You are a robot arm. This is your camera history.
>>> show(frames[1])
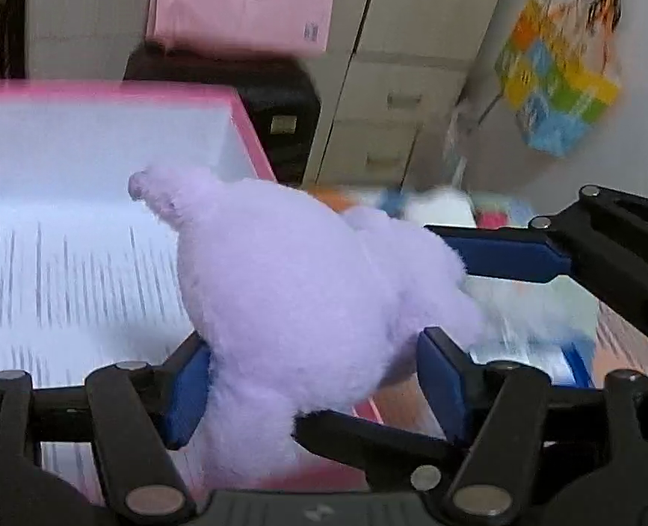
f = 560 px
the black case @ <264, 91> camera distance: 93.7 cm
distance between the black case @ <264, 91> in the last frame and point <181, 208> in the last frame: 83.6 cm
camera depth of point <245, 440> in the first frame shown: 13.4 cm
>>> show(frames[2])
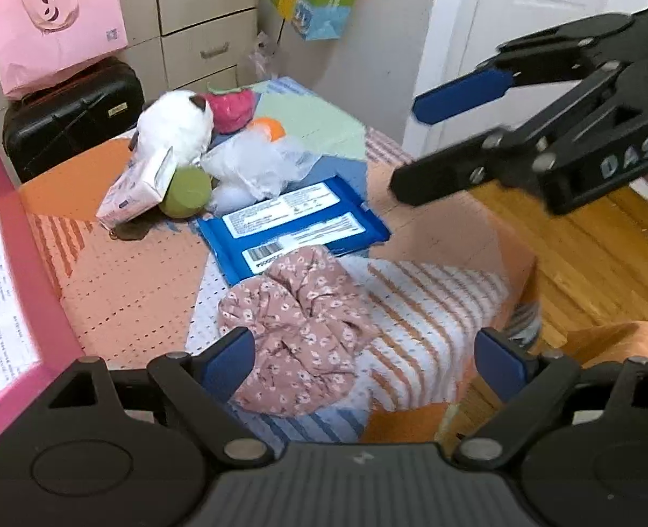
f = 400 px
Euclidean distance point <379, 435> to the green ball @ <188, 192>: 22.3 cm
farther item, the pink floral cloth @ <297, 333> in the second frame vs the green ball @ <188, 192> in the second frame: the green ball
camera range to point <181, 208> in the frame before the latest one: 15.4 cm
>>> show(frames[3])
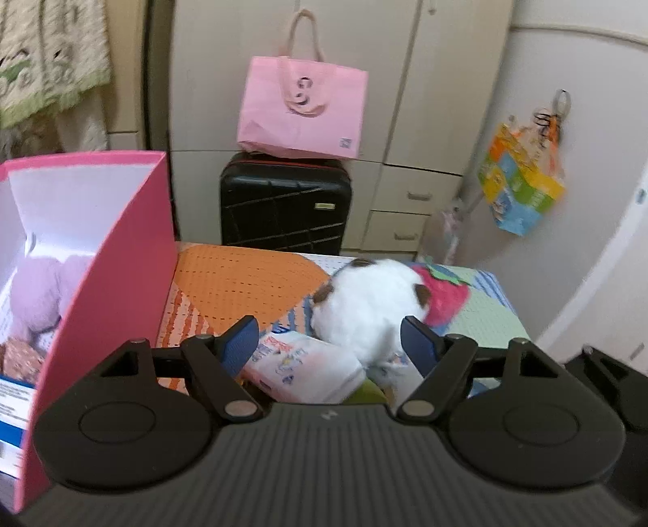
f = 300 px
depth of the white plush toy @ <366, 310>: 18.7 cm
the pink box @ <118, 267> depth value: 13.3 cm
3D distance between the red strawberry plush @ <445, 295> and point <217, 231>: 95.1 cm
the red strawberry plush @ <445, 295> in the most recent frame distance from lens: 24.9 cm
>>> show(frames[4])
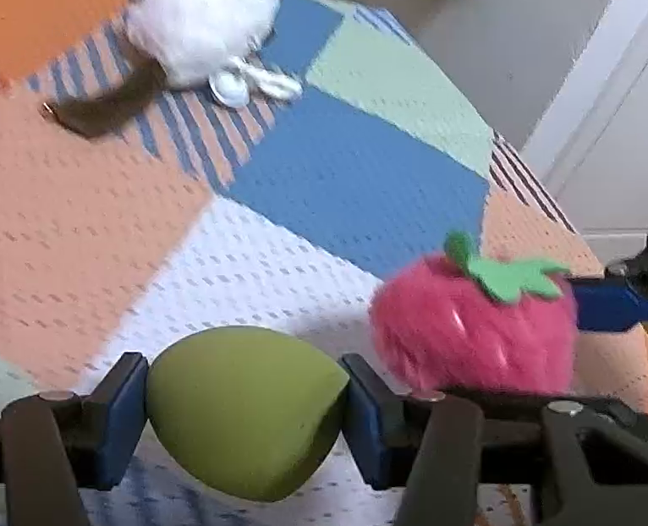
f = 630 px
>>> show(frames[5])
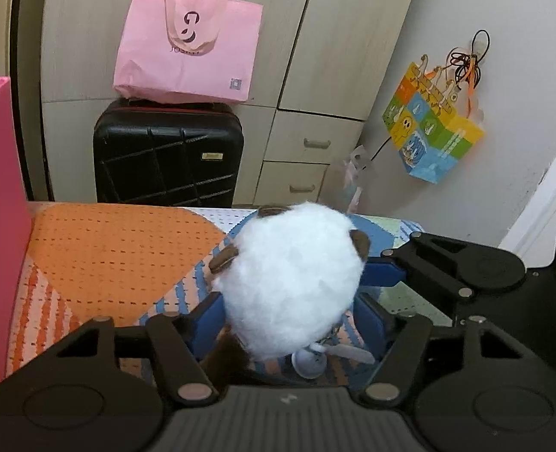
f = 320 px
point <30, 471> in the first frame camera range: 6.3 cm
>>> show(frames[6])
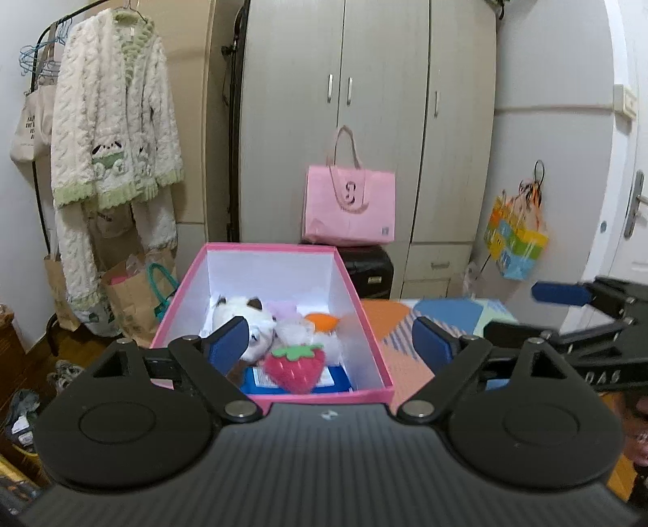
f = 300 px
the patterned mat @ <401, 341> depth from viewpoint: 43.7 cm
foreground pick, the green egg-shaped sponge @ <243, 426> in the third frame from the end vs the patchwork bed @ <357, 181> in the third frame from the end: the green egg-shaped sponge
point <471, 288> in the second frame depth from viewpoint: 29.8 cm
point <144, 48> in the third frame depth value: 45.9 cm
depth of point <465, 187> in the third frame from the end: 34.8 cm
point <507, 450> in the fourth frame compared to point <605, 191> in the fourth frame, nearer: point <507, 450> in the fourth frame
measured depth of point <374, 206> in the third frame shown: 108.8 cm
